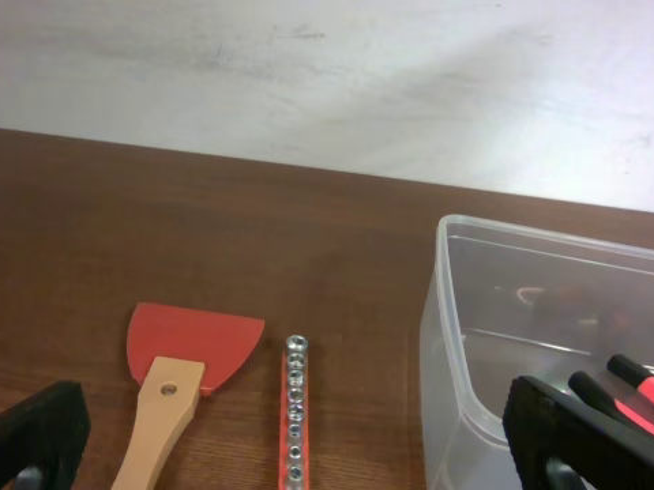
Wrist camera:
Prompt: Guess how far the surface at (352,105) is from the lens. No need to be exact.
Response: 58 centimetres.

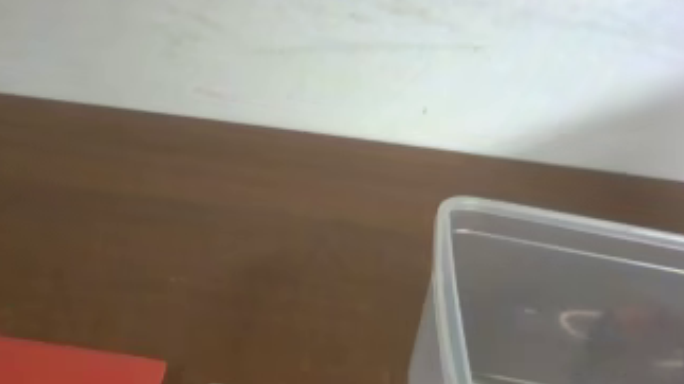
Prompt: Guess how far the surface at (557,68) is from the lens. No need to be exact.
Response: 63 centimetres.

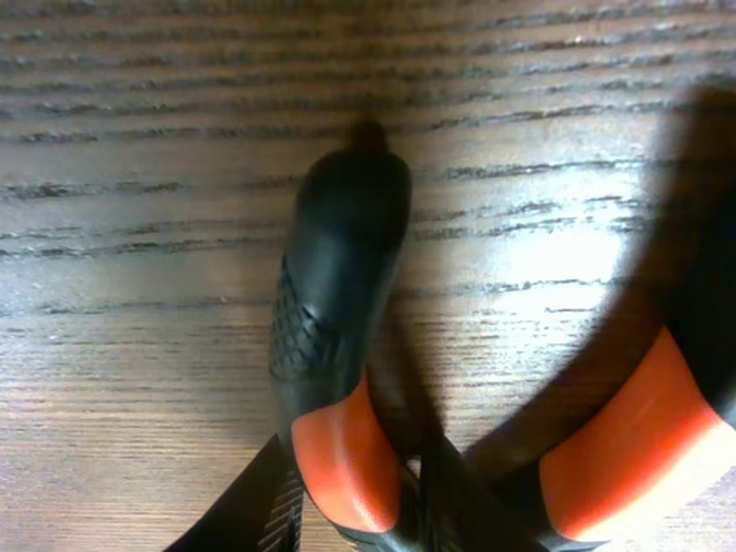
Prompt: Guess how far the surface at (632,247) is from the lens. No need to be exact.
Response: 7 centimetres.

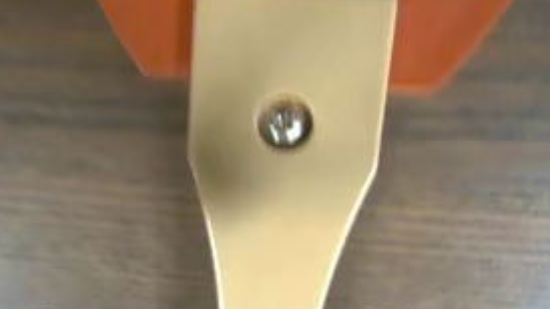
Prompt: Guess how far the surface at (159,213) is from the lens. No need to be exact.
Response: 14 centimetres.

